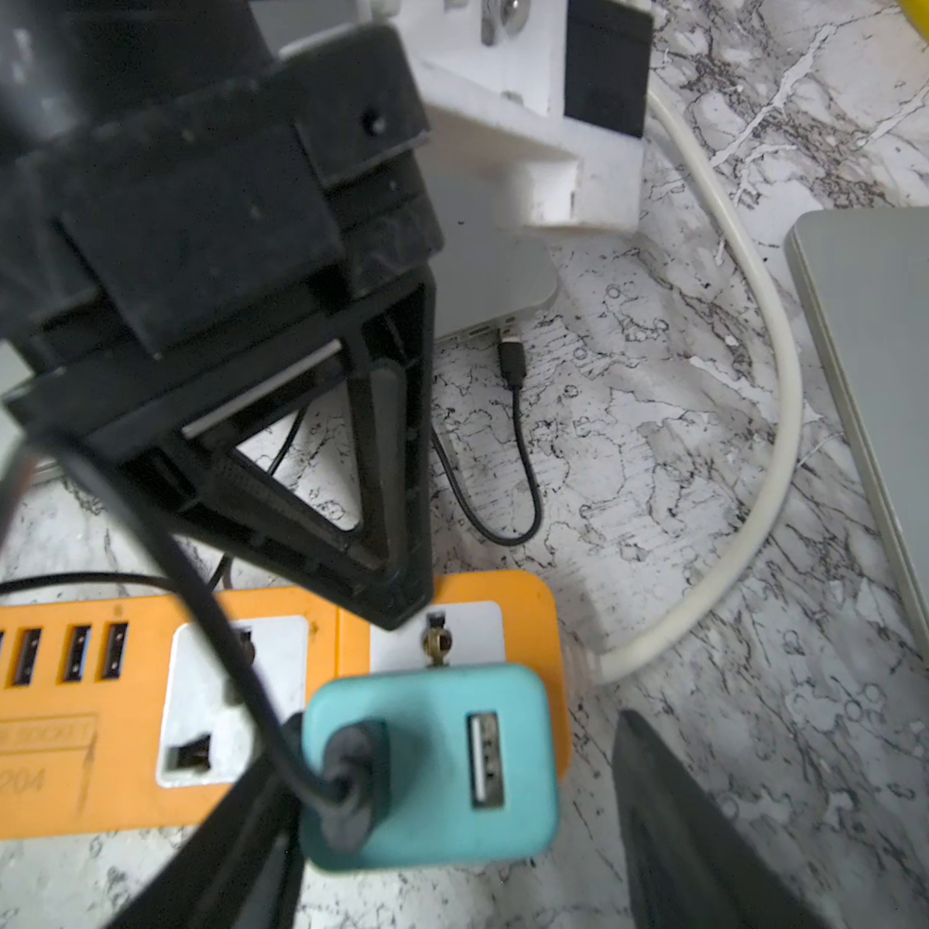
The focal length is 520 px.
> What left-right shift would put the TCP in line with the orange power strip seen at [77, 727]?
0.095 m to the left.
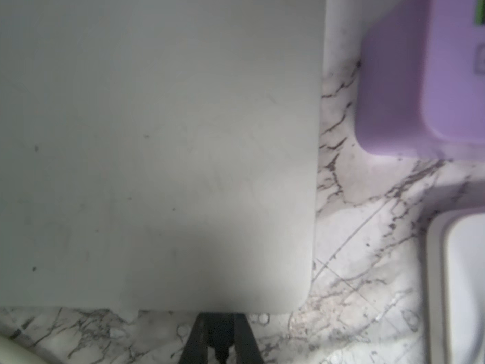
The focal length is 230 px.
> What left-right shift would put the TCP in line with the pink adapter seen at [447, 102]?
0.060 m to the right.
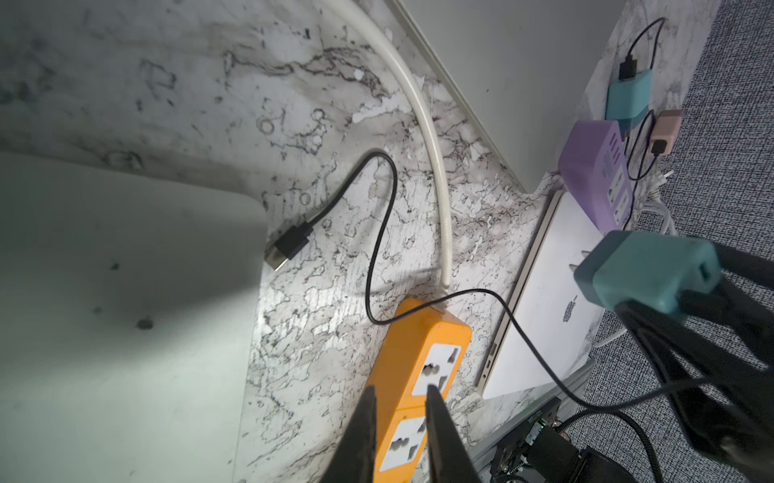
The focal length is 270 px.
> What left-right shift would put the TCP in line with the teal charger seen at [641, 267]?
0.116 m to the right.
